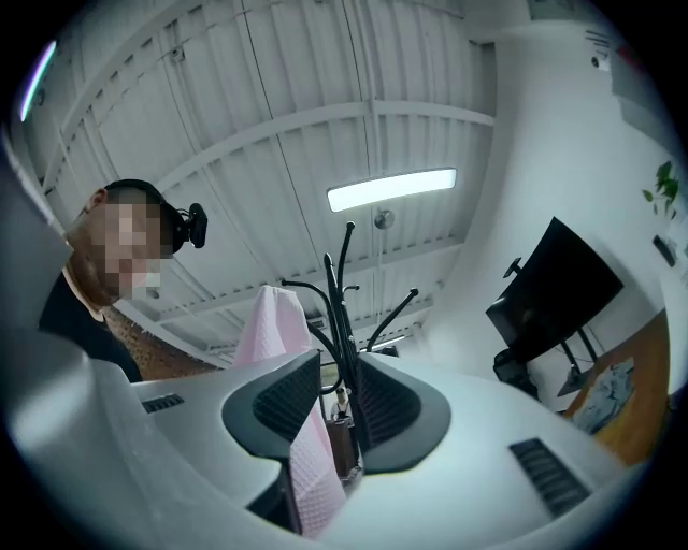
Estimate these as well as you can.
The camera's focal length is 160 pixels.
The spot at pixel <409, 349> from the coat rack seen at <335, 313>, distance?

3.9 m

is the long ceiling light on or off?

switched on

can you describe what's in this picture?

a fisheye view past a gripper's jaws shows a room with a person in a cap on the left, a black stand with pink fabric by it, and a monitor on a wooden desk to the right.

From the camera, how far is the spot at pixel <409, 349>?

3.4 m

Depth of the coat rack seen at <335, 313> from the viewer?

0.4 m

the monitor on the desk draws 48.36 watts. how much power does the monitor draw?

the monitor draws 48.36 watts.

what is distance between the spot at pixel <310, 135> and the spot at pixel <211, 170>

0.9 m

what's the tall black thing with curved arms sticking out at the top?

it's a coat rack.

